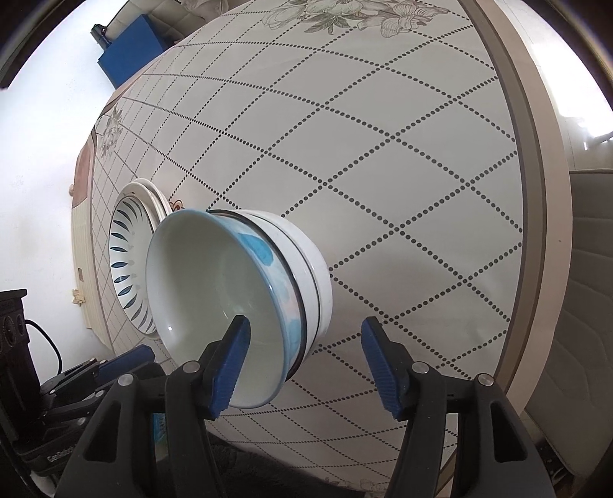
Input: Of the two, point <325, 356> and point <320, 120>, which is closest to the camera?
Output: Point <320, 120>
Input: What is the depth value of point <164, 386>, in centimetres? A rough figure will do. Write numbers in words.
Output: Seven centimetres
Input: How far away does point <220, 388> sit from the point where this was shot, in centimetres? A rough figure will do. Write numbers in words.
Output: Seven centimetres
